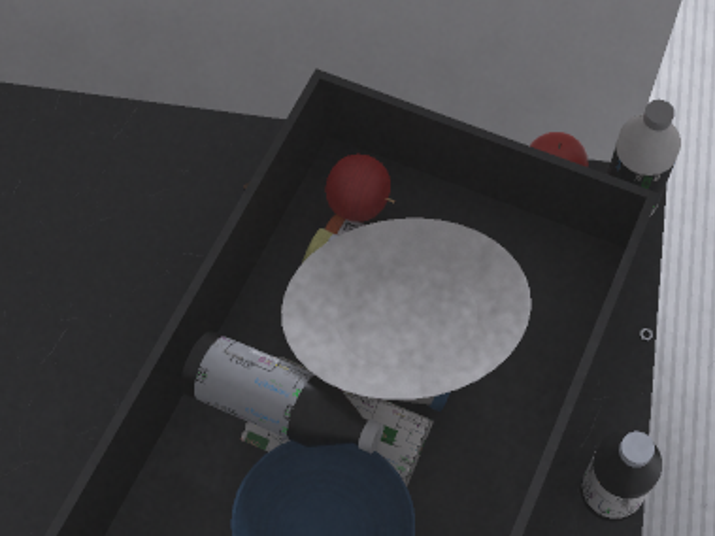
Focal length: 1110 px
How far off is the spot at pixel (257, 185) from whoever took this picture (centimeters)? 118.4
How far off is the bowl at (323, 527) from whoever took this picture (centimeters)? 110.0
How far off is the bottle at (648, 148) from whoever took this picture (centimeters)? 116.0
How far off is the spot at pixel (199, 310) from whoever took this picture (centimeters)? 115.7
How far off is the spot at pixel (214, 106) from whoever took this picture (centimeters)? 191.9
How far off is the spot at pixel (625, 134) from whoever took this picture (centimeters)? 117.8
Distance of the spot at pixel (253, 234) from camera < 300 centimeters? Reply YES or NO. YES.
